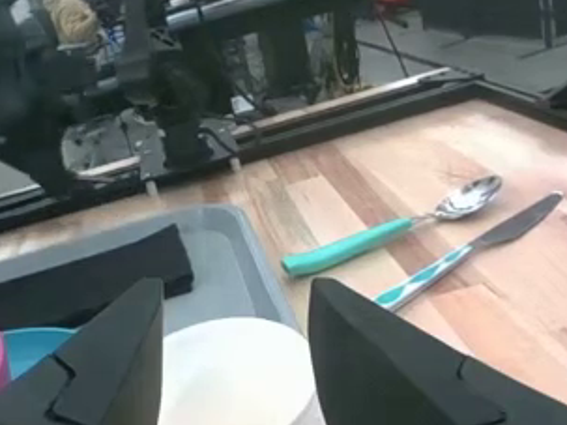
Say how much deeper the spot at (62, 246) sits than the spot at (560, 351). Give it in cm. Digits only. 24.3
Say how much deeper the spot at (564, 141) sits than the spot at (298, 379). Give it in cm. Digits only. 38.8
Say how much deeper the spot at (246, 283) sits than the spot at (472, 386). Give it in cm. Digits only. 42.9
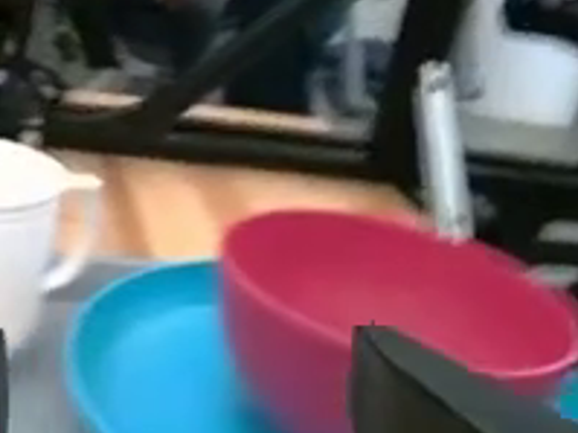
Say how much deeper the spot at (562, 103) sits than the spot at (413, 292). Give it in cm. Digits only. 346.0
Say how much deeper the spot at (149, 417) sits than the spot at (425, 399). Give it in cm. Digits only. 31.2
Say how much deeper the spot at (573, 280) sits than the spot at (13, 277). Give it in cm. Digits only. 52.0
